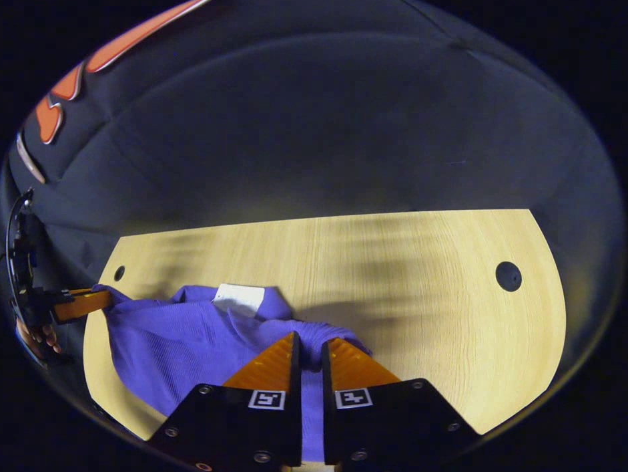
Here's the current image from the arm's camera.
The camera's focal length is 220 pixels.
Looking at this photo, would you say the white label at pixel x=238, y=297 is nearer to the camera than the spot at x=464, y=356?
no
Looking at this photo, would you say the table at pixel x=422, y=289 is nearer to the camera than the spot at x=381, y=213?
yes
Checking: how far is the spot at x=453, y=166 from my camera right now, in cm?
22.3 centimeters
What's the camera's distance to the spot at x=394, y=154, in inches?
8.7 inches
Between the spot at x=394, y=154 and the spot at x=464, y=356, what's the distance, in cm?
29.9 centimeters
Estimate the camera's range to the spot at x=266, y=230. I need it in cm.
38.3 centimeters
